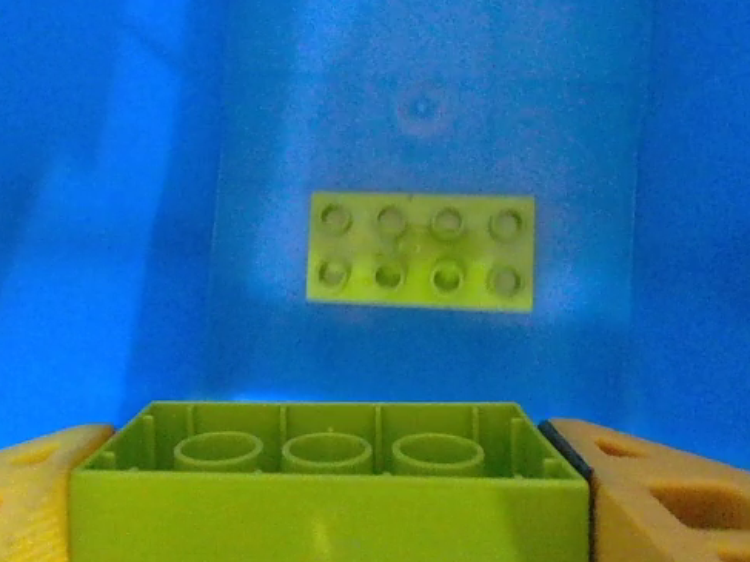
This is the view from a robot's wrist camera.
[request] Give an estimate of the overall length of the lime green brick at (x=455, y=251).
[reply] 63 millimeters
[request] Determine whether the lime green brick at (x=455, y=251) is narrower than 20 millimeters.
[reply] no
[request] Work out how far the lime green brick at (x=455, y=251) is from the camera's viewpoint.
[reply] 172 millimeters
